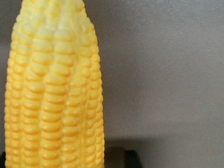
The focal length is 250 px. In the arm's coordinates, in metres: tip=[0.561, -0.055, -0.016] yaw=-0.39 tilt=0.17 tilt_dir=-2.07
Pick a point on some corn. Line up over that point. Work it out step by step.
Corn: pixel (54, 93)
Spot straight below the gripper: (70, 159)
Gap right in the picture ≈ -0.001 m
Gap up in the picture ≈ 0.066 m
Picture right, in the arm's axes = (cos(yaw), sin(yaw)) = (cos(-0.39), sin(-0.39)) = (0.925, -0.380)
Picture up, in the arm's axes = (-sin(yaw), cos(yaw)) = (0.380, 0.925)
Move = gap right * picture right + gap up * picture up = -0.001 * (0.925, -0.380) + 0.066 * (0.380, 0.925) = (0.024, 0.061) m
Target = tip + move = (0.561, -0.055) + (0.024, 0.061) = (0.585, 0.006) m
Length of the move = sqrt(0.024^2 + 0.061^2) = 0.066 m
Already lined up (within 0.02 m)? 0.066 >= 0.02, so no
